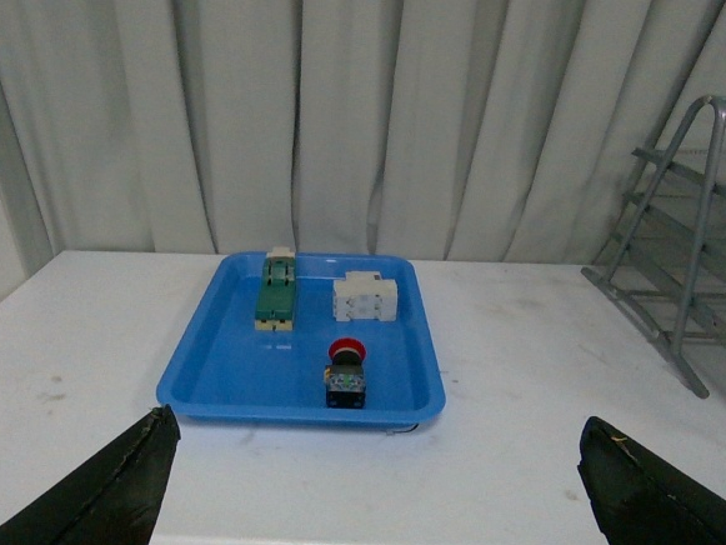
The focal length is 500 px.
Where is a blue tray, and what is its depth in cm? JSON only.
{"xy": [220, 376], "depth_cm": 51.7}
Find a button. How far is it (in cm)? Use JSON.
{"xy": [348, 373], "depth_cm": 47.2}
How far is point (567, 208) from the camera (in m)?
0.689
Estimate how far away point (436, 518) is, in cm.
38.0
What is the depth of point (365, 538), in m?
0.365
